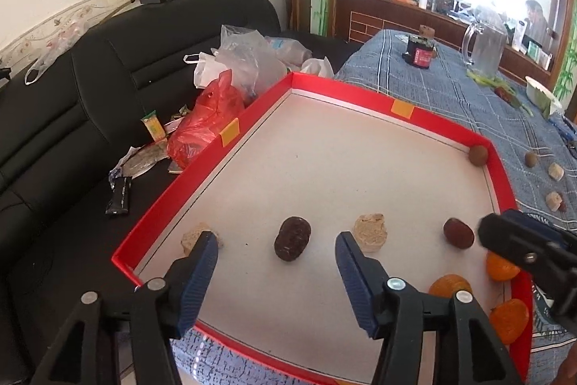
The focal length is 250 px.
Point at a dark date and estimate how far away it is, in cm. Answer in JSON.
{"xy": [292, 238], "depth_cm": 13.3}
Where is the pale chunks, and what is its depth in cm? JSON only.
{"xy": [370, 232], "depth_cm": 13.7}
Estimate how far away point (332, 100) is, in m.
0.27
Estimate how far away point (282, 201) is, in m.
0.17
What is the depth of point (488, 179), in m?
0.20
